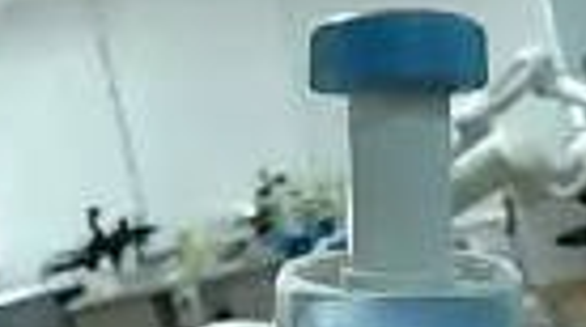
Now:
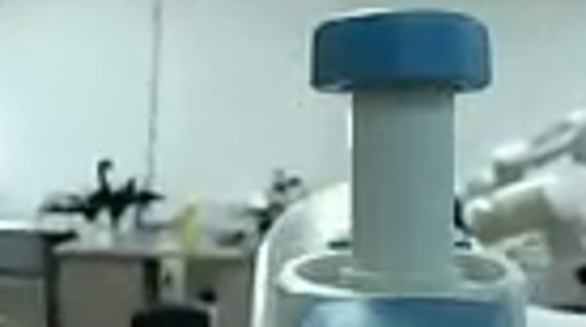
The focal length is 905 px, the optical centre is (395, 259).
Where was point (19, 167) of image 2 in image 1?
[14, 234]
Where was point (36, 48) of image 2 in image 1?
out of view
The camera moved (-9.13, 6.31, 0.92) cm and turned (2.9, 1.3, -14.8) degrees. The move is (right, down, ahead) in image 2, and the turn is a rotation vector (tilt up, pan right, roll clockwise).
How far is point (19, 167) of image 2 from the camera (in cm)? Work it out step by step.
Match in image 1: (14, 234)
Lens distortion: too large to triangulate
Estimated depth ≈ 527.1 cm
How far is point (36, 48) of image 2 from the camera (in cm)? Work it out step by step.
Match in image 1: out of view, so can't triangulate
Estimated depth ≈ 518.8 cm
